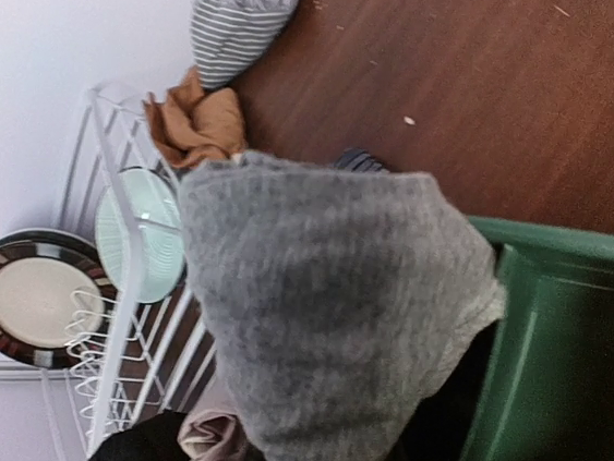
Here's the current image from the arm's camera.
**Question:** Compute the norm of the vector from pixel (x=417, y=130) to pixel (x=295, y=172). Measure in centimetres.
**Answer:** 15.3 cm.

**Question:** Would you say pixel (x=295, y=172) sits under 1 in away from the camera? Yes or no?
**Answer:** No.

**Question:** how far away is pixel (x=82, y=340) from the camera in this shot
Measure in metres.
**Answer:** 0.418 m.

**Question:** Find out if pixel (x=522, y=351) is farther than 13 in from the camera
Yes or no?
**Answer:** No.

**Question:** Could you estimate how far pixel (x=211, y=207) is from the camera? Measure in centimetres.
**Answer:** 6.2 cm.

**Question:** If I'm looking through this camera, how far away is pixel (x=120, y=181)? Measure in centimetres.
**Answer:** 19.7 cm.

